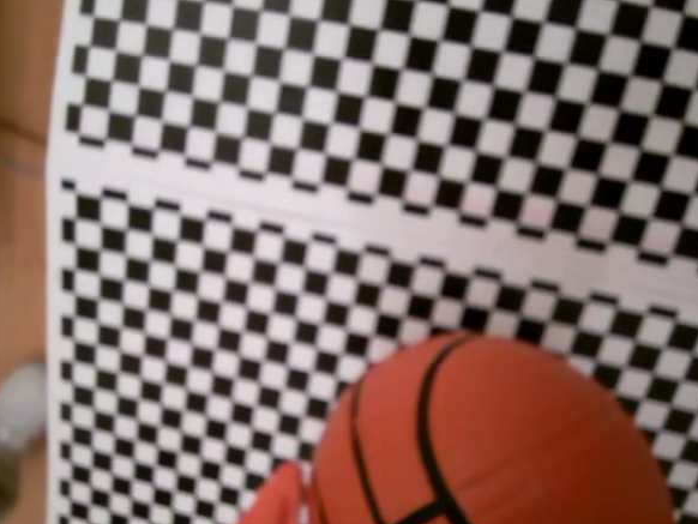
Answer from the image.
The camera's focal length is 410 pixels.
Question: How far does the camera sit from the spot at (x=605, y=144)? Tell me briefly.
Answer: Maybe 9.2 centimeters.

Question: How far back from the lens is the spot at (x=335, y=223)? Answer in a sentence.
Answer: I'd say 10.4 centimeters.

Question: Which is farther from the spot the photo was taken from, the spot at (x=283, y=339) or the spot at (x=594, y=56)? Tell me briefly.
Answer: Looks like the spot at (x=283, y=339).

Question: How far from the camera would you say the spot at (x=107, y=218) is? Answer in a sentence.
Answer: It's about 11.1 centimeters away.

Question: how far apart the spot at (x=594, y=56) and the spot at (x=343, y=97)
Answer in a sentence.
Answer: I'd say 5.5 centimeters.

Question: Need depth of the spot at (x=236, y=217) from the camera. Answer in a sentence.
Answer: It's about 10.7 centimeters away.

Question: If I'm looking through this camera, how far away is the spot at (x=343, y=97)? Tell me briefly.
Answer: Estimated at 9.7 centimeters.

Question: how far the spot at (x=107, y=218) from the spot at (x=236, y=217)
Tell me briefly.
Answer: Around 3.5 centimeters.

